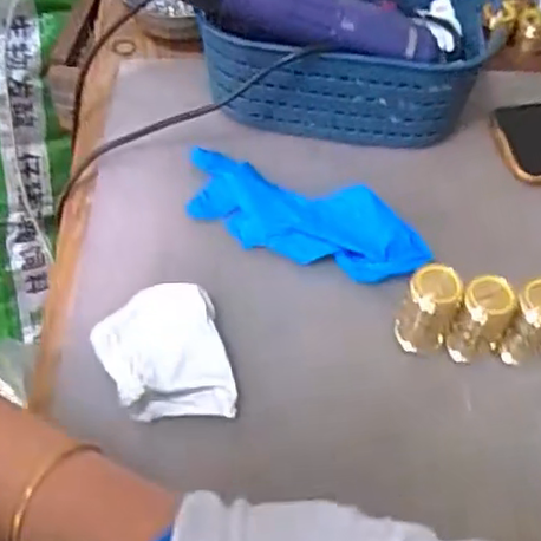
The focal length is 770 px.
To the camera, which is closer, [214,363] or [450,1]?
[214,363]

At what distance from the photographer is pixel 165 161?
57.0cm

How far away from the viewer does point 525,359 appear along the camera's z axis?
49.6cm

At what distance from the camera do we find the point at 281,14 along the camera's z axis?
516mm

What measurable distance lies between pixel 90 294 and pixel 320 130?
8.16 inches

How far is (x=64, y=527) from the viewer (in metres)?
0.36

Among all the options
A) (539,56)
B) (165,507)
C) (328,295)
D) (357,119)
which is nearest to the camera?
(165,507)

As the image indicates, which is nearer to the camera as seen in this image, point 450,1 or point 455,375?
point 455,375

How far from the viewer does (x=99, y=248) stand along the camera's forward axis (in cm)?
54.5

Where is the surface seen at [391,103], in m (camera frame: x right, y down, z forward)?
(0.088, -0.122, 0.552)

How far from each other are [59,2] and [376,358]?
21.17 inches

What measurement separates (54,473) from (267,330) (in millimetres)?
194

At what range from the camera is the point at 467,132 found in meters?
0.59

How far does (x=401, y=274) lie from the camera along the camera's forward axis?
512mm

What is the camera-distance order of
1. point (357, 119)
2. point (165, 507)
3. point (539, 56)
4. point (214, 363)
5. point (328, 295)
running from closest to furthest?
point (165, 507)
point (214, 363)
point (328, 295)
point (357, 119)
point (539, 56)

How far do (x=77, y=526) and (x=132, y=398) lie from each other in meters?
0.09

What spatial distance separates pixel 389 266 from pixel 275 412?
0.12 m

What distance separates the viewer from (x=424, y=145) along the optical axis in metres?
0.59

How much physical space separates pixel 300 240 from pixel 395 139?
0.13 meters

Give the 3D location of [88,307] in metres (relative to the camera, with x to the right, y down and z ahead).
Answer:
(-0.122, 0.025, 0.524)

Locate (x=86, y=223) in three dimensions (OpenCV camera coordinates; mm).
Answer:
(-131, -34, 555)

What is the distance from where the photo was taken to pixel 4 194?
89.8 centimetres

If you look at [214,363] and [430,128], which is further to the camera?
[430,128]
